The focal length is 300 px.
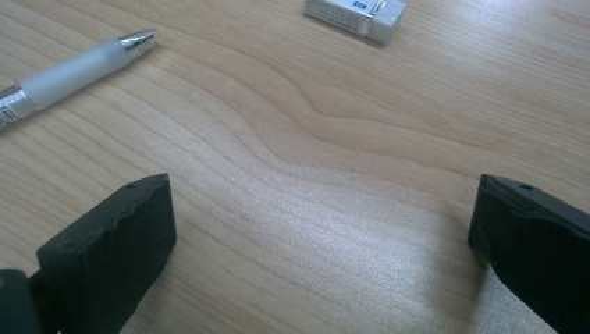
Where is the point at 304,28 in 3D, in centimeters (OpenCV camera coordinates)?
(0.4, -6.4, 14.1)

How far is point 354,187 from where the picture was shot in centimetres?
10.5

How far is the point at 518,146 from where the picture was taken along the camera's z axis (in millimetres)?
112

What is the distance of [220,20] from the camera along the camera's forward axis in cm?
14.3

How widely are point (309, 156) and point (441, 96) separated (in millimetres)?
61

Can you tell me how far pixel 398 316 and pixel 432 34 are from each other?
0.398 ft

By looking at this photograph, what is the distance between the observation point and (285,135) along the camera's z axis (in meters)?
0.115

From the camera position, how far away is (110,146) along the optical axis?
11.3 centimetres

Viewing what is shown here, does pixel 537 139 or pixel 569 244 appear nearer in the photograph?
pixel 569 244

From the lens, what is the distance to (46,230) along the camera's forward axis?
9.8 centimetres

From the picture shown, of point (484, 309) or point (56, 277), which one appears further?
point (484, 309)

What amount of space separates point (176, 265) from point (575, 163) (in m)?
0.143

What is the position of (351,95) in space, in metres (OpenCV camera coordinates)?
(0.023, -0.029, 0.123)

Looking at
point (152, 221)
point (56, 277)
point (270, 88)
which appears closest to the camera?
point (56, 277)

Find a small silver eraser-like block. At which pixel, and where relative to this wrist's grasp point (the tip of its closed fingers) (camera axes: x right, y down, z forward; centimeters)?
(355, 16), offset (1.8, -7.2, 1.9)

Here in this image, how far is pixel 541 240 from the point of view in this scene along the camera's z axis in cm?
6.3

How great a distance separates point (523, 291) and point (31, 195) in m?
0.149

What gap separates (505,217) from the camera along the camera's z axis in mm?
71
